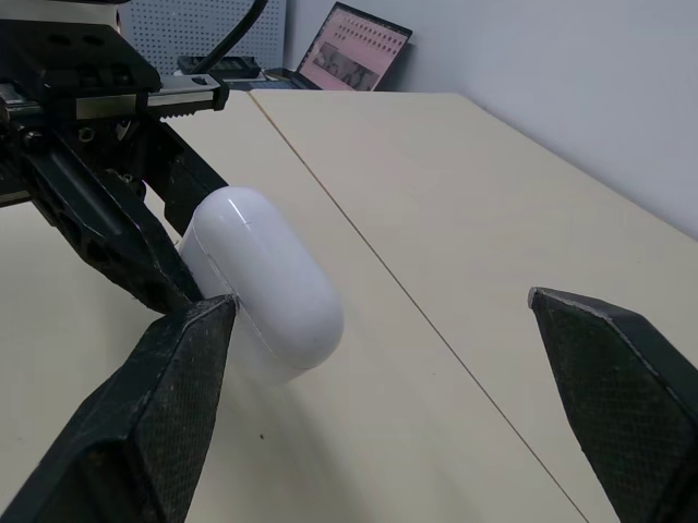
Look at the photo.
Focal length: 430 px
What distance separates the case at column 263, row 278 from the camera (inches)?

4.0 inches

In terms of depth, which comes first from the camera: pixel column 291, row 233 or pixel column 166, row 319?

pixel column 166, row 319

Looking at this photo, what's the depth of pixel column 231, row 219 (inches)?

4.2 inches

